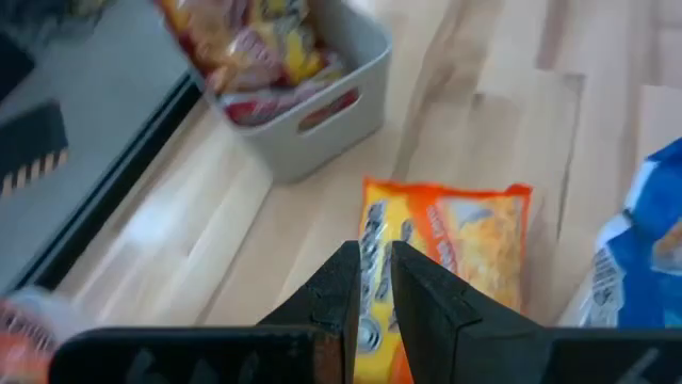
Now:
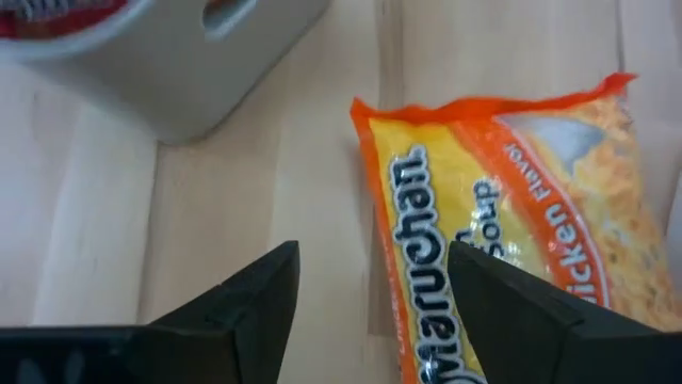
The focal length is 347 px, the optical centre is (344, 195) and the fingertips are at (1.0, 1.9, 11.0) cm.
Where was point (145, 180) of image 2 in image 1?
[259, 201]
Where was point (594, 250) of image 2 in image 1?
[459, 269]
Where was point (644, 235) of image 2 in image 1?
[495, 271]
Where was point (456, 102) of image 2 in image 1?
[416, 185]
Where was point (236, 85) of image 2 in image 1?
[313, 160]
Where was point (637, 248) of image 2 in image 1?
[488, 276]
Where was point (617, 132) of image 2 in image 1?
[502, 215]
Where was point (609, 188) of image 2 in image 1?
[482, 241]
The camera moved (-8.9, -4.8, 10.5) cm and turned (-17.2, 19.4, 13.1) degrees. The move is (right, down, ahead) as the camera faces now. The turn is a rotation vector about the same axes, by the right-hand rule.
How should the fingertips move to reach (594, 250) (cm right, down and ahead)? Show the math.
In image 1: (459, 269)
Lens distortion: small
Without the rotation = (459, 269) rotated by (17.2, -19.4, -13.1) degrees = (338, 149)
Parallax in x = 338 - 594 = -256 px
Pixels from centre = 338 - 344 = -6 px
Depth = (focal length × move right - pixels from centre × move ahead) / parallax = (347 × (-8.9) - (-6) × 10.5) / (-256) = (-3088.3 - (-63)) / (-256) = -3025.3 / (-256) = 11.8 cm
Right of the camera = (x - centre x) × depth / focal length = (594 - 344) × 11.8 / 347 = 8.5 cm
Down from the camera = (y - centre y) × depth / focal length = (250 - 195) × 11.8 / 347 = 1.9 cm
Offset = (right, down, depth) - fingertips = (8.5, 1.9, 11.8) - (1.0, 1.9, 11.0) = (7.5, 0.0, 0.8) cm
Is that point where the fingertips would close? no
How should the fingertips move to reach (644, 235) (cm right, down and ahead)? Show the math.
In image 1: (495, 271)
Lens distortion: small
Without the rotation = (495, 271) rotated by (17.2, -19.4, -13.1) degrees = (369, 144)
Parallax in x = 369 - 644 = -275 px
Pixels from centre = 369 - 344 = 25 px
Depth = (focal length × move right - pixels from centre × move ahead) / parallax = (347 × (-8.9) - 25 × 10.5) / (-275) = (-3088.3 - 262.5) / (-275) = -3350.8 / (-275) = 12.2 cm
Right of the camera ≈ 10.7 cm
Down from the camera ≈ 1.4 cm
Offset = (right, down, depth) - fingertips = (10.7, 1.4, 12.2) - (1.0, 1.9, 11.0) = (9.7, -0.5, 1.2) cm
Is that point where the fingertips would close? no
